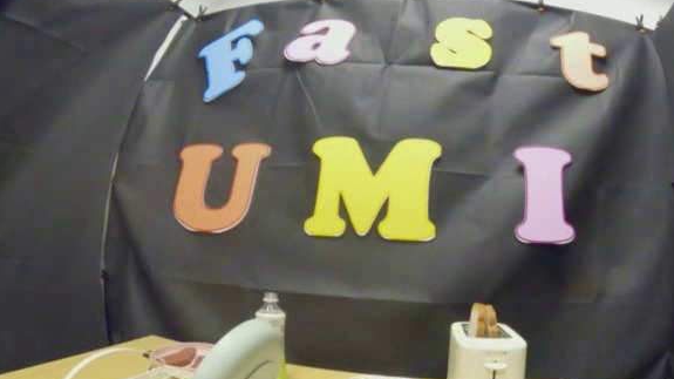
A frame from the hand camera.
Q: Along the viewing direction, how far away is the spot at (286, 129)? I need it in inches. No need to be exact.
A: Depth: 42 in.
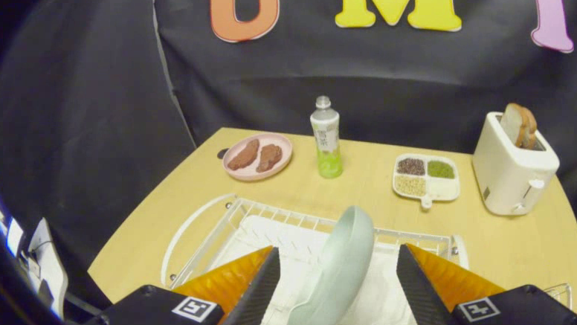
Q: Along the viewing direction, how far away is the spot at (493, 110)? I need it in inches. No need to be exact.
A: Depth: 19 in.
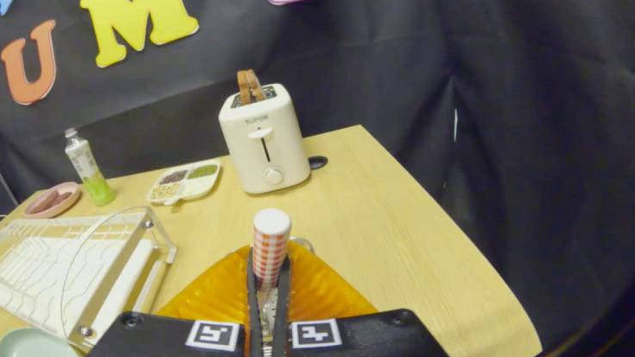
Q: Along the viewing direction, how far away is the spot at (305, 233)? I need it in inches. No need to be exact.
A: Depth: 14 in.
